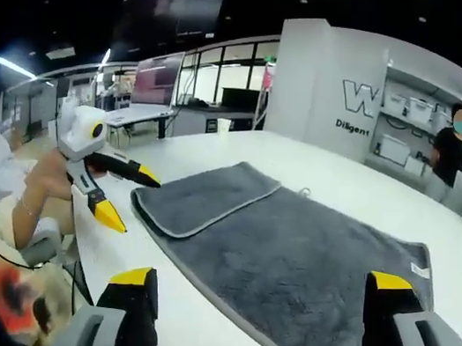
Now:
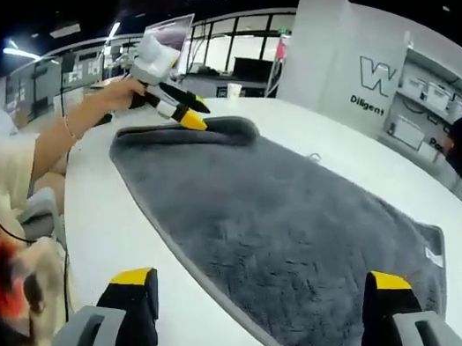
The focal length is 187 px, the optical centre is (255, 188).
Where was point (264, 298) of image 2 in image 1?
[267, 313]
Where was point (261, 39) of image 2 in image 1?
[247, 68]
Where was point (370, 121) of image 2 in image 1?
[356, 144]
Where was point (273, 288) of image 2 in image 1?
[272, 304]
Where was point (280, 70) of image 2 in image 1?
[267, 100]
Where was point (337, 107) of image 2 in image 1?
[323, 133]
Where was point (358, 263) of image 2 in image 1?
[344, 281]
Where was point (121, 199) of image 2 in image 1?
[134, 236]
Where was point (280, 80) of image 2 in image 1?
[267, 110]
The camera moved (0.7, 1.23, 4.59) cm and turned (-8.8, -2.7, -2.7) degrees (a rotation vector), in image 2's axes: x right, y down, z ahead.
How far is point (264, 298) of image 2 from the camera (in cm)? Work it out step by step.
Same point in image 1: (267, 313)
Lens distortion: too large to triangulate
Depth ≈ 14.4 cm
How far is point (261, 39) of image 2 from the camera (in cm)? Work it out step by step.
Same point in image 1: (247, 68)
Lens distortion: too large to triangulate
Depth ≈ 305.0 cm
